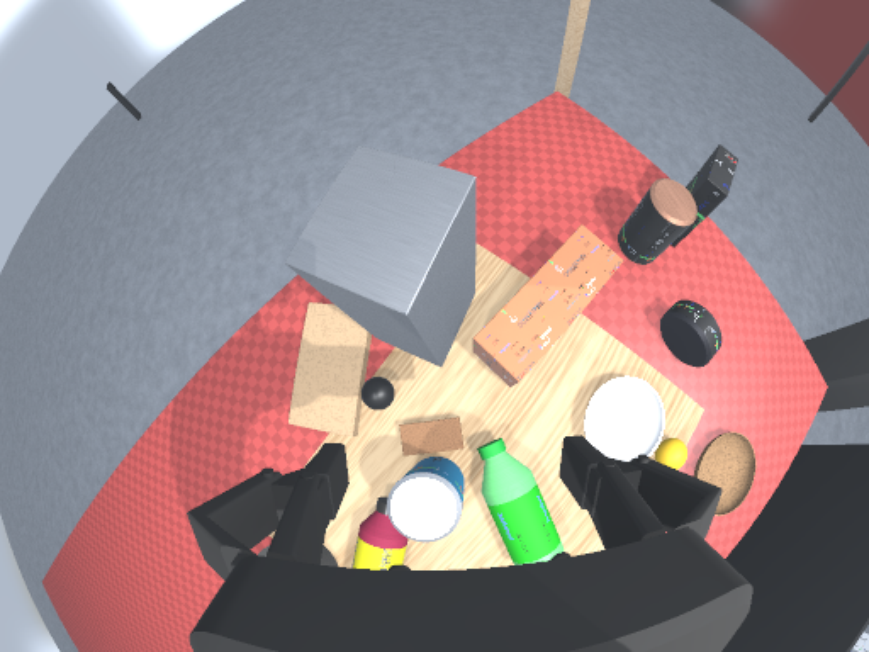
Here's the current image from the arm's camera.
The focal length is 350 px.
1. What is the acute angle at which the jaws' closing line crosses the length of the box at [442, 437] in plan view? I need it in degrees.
Roughly 7 deg
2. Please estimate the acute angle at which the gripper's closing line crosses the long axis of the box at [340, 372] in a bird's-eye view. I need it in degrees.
Roughly 82 deg
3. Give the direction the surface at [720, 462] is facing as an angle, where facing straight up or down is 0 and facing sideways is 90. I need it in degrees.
Roughly 0 deg
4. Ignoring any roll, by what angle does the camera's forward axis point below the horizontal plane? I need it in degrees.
Roughly 75 deg
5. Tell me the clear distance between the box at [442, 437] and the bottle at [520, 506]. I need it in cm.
Roughly 1.7 cm
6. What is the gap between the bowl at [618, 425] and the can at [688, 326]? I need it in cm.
Roughly 6.6 cm
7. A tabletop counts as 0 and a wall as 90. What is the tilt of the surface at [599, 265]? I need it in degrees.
Roughly 0 deg
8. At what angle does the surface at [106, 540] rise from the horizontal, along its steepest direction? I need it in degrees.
Roughly 0 deg
